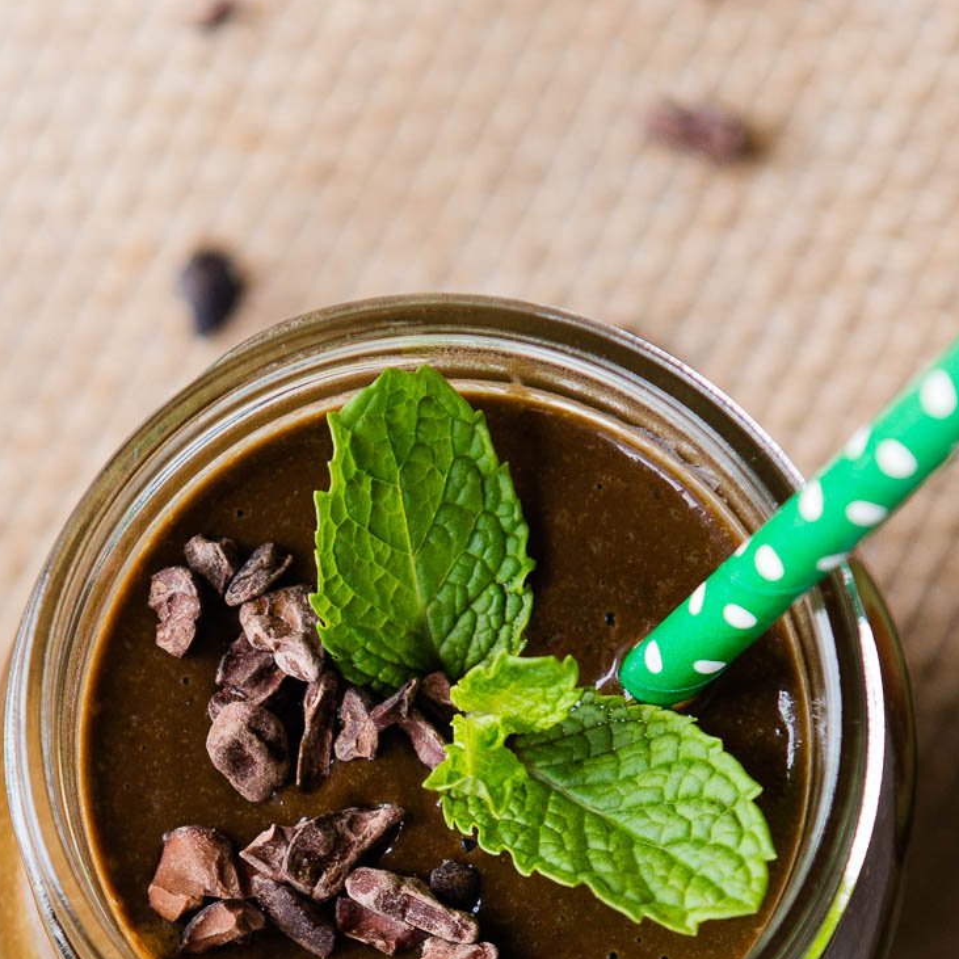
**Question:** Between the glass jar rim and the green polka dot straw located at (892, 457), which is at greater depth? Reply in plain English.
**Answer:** The glass jar rim lies farther out.

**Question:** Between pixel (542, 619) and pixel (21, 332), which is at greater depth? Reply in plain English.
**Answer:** Pixel (21, 332) lies farther out.

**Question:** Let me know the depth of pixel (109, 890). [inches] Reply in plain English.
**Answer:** Looks like 11.6 in.

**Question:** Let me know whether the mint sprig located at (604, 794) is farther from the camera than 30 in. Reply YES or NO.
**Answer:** NO

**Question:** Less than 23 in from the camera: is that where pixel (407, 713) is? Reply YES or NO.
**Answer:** YES

